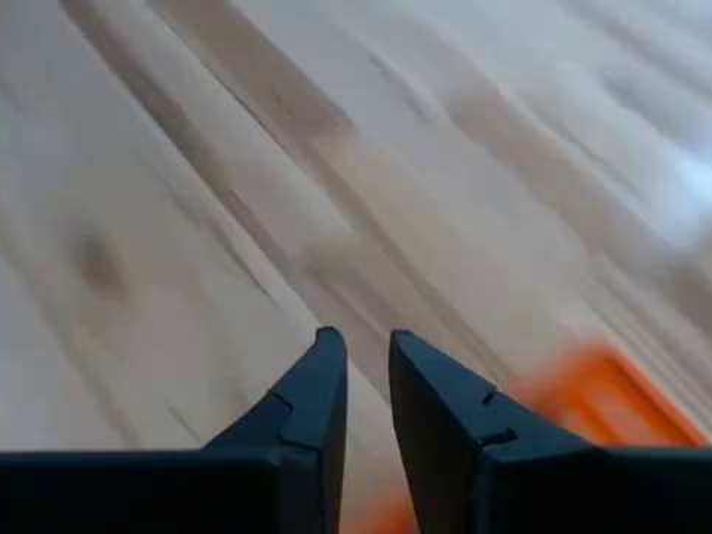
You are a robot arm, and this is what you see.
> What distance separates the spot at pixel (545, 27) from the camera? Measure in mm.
~314 millimeters
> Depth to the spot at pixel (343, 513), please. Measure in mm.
~184 millimeters
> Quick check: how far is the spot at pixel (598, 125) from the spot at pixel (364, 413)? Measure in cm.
~21 centimeters
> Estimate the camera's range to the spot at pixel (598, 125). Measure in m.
~0.28 meters
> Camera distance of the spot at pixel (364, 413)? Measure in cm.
~20 centimeters
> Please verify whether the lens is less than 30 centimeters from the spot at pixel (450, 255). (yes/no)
Yes
